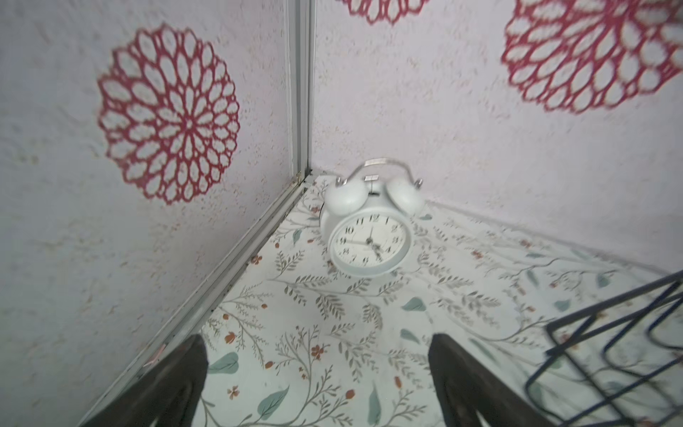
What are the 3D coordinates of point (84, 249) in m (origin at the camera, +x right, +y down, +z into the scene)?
(-0.214, 0.032, 0.212)

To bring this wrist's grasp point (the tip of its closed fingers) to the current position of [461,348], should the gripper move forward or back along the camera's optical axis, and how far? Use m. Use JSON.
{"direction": "back", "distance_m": 0.017}

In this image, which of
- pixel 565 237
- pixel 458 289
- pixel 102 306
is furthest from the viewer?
pixel 565 237

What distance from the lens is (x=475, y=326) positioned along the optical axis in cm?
27.4

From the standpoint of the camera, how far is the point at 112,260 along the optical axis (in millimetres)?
237

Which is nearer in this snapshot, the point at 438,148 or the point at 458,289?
the point at 458,289

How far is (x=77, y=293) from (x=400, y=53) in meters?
0.446

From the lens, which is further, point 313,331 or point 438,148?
point 438,148

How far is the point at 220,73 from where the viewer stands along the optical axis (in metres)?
0.293

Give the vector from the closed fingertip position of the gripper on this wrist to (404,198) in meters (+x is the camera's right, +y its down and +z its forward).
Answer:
(0.081, -0.063, 0.149)

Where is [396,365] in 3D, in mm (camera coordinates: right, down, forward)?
(73, 148, 244)

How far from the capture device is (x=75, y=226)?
202 millimetres

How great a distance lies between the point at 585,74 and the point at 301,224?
15.74 inches

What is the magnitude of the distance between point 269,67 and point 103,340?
38.2 cm

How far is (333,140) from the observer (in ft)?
1.471

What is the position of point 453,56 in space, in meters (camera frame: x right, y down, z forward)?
(0.169, -0.191, 0.315)

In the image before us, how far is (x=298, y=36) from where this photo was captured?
1.200 ft

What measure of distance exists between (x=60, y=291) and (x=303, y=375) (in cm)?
22.6

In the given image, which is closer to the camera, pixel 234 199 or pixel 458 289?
pixel 458 289

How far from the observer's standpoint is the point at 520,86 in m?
0.308

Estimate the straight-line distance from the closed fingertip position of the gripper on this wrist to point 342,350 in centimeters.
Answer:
18.0

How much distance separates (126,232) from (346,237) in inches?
8.96

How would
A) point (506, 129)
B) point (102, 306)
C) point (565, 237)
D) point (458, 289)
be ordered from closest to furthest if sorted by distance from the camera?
point (102, 306) → point (458, 289) → point (506, 129) → point (565, 237)

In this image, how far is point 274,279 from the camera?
12.20 inches

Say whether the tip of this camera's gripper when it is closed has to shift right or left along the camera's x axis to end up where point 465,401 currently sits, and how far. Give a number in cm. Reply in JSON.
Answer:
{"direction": "right", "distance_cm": 4.5}

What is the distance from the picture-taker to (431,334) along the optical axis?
266mm

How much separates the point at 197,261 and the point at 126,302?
0.294ft
